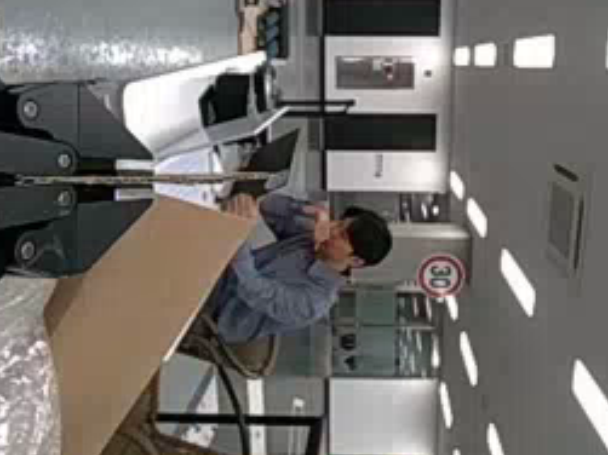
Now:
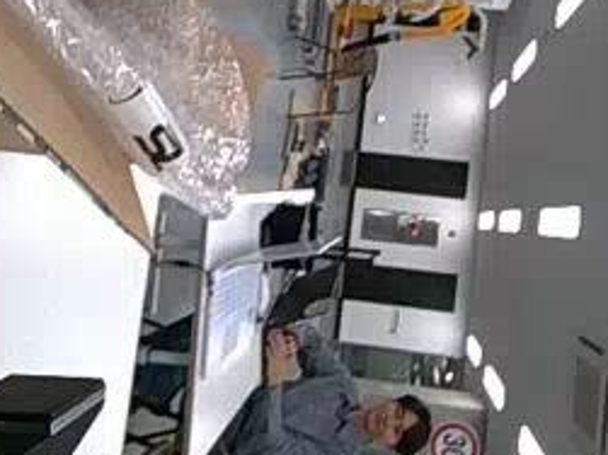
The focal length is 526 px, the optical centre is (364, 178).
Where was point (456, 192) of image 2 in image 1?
[430, 29]
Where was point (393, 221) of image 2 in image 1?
[367, 66]
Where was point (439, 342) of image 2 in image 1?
[423, 180]
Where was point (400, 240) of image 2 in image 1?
[377, 86]
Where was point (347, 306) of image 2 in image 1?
[331, 156]
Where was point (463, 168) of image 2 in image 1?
[436, 2]
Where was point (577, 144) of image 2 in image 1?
out of view
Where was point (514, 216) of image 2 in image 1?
[489, 50]
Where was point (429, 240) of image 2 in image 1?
[406, 82]
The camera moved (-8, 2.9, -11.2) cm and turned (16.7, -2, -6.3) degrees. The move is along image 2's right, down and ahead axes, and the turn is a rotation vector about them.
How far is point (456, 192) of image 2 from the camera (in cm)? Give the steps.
Match in image 1: (430, 29)
Lens distortion: small
With the camera's turn undone = (430, 29) rotated by (-16.7, 2, 6.3) degrees = (453, 194)
Disparity in x = 453 − 456 = -3 px, too small to triangulate
Estimated depth ≈ 966.2 cm
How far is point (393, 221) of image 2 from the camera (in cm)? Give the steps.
Match in image 1: (367, 66)
Lens distortion: small
With the camera's turn undone = (367, 66) rotated by (-16.7, 2, 6.3) degrees = (389, 223)
Disparity in x = 389 − 393 = -4 px, too small to triangulate
Estimated depth ≈ 981.3 cm
